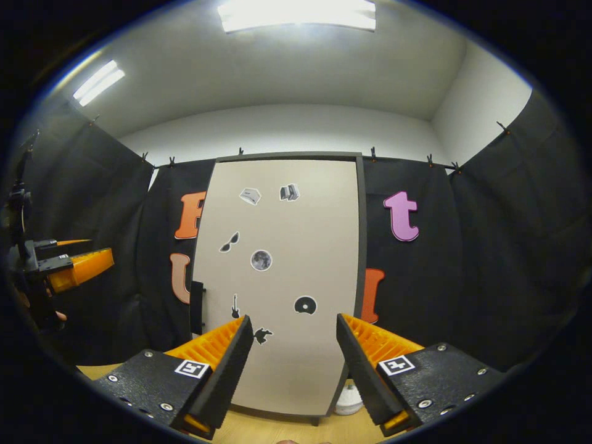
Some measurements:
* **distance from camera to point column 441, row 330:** 609 mm
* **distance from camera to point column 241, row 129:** 1815 mm
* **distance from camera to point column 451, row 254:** 743 mm
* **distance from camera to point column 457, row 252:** 710 mm
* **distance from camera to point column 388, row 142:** 1639 mm
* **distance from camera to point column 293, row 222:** 479 mm
